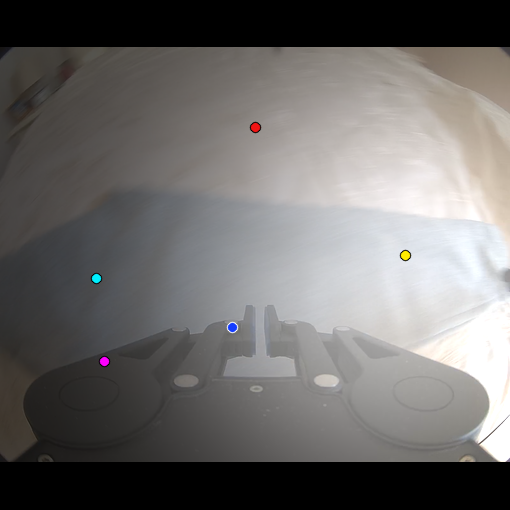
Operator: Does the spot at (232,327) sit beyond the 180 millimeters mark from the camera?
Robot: No.
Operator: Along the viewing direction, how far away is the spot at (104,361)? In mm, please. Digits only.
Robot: 60
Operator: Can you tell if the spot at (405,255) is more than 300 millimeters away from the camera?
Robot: No.
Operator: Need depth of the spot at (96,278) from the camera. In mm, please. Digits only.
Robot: 214
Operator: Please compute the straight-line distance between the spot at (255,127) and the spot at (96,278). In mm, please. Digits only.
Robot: 315
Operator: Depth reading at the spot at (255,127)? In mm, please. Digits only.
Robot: 344
